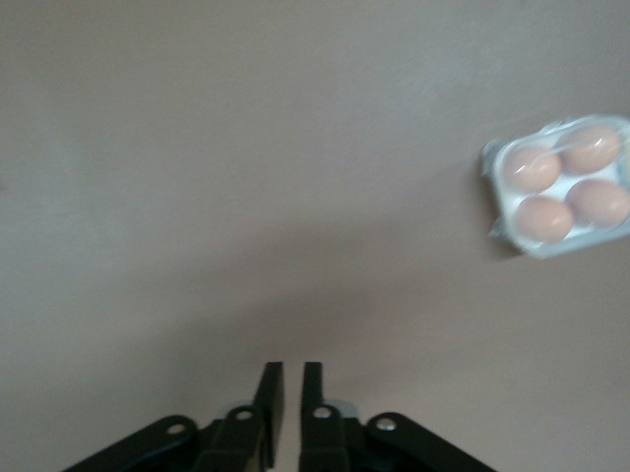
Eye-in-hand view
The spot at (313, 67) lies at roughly 34.9 cm from the camera.
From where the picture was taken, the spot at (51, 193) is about 38.9 cm away.
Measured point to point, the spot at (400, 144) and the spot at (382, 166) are 2.6 cm apart.
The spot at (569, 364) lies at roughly 38.7 cm from the camera.
